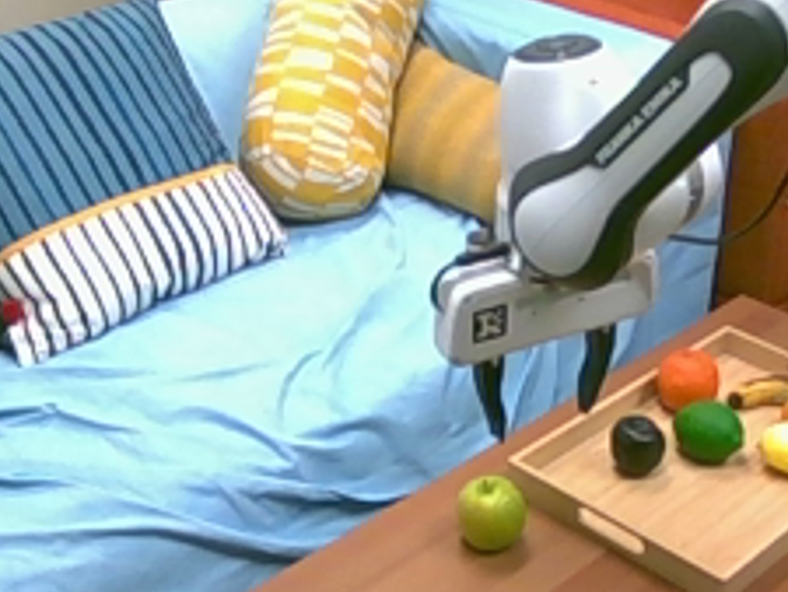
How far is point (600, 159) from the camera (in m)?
0.916
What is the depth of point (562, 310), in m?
1.165
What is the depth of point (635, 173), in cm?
90.8
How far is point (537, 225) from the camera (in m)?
0.958
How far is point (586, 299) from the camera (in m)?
1.171
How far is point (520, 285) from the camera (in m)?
1.129
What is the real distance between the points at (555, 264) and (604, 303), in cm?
22.2
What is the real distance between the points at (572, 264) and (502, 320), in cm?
18.7
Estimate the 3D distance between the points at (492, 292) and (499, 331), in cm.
3.9
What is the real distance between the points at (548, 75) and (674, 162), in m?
0.169
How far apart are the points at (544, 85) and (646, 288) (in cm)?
23.7
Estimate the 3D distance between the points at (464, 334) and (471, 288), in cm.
4.1
